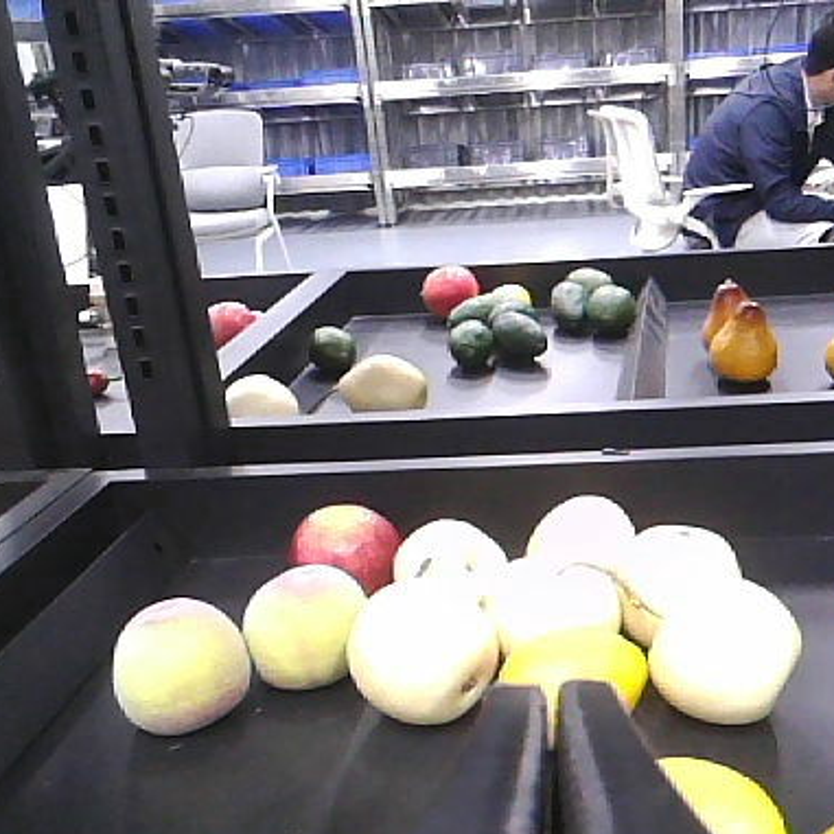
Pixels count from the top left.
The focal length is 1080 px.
The approach depth from the fingertips to the lemon at (734, 808) is about 27.5 cm.
To reach the lemon at (734, 808), the hand has to go right.
Relative to where the jaws point in the wrist view, the lemon at (734, 808) is 21.5 cm down.
